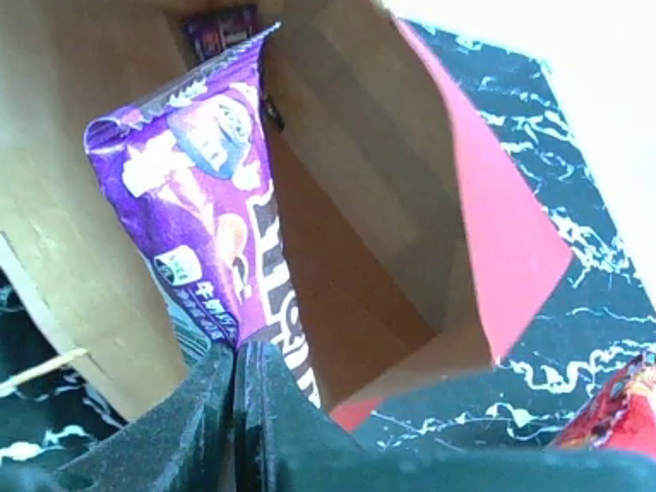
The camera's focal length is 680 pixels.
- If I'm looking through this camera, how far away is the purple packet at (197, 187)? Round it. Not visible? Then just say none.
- 13 centimetres
